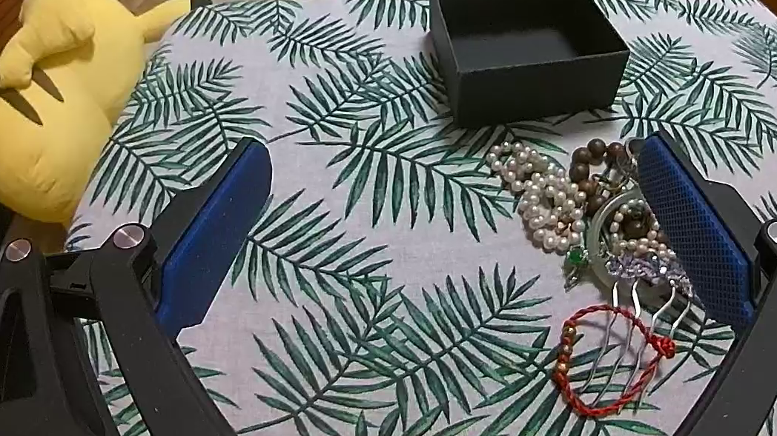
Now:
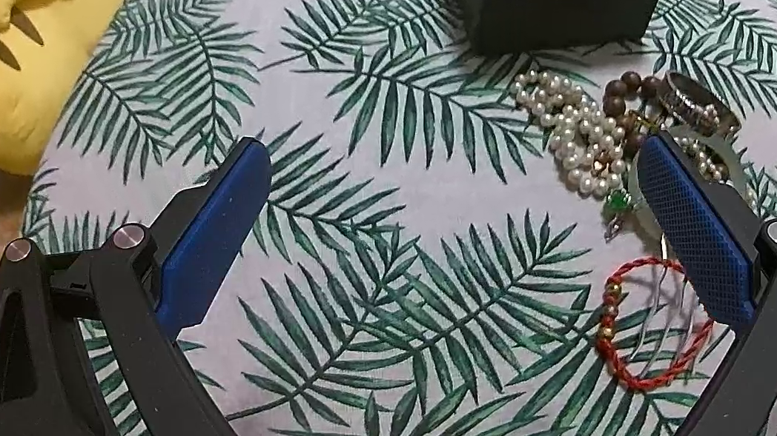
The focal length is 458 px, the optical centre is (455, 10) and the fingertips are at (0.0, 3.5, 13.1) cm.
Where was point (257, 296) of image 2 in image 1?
[268, 332]
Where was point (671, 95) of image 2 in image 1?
[627, 163]
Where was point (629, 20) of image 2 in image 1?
[597, 92]
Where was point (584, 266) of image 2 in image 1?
[545, 312]
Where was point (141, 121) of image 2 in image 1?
[165, 185]
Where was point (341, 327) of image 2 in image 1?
[337, 358]
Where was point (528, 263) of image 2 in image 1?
[496, 308]
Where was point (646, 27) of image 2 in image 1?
[615, 95]
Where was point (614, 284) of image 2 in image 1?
[569, 327]
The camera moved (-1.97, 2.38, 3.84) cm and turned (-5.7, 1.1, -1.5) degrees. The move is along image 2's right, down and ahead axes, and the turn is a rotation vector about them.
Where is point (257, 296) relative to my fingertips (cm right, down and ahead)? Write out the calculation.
Same point in image 1: (268, 332)
Lens distortion: too large to triangulate
Estimated depth ≈ 15.9 cm
Right of the camera ≈ -8.7 cm
Down from the camera ≈ 12.6 cm
Offset = (right, down, depth) - fingertips = (-8.7, 12.6, 15.9) - (0.0, 3.5, 13.1) = (-8.7, 9.1, 2.8) cm
If I closed now, would that point be between the fingertips? no
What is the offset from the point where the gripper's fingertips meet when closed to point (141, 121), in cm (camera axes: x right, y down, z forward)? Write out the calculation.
Same point in image 1: (165, 185)
Lens distortion: too large to triangulate
Estimated depth ≈ 22.3 cm
Right of the camera ≈ -19.0 cm
Down from the camera ≈ 6.7 cm
Offset = (right, down, depth) - fingertips = (-19.0, 6.7, 22.3) - (0.0, 3.5, 13.1) = (-19.0, 3.2, 9.2) cm
If I closed now, would that point be between the fingertips? no
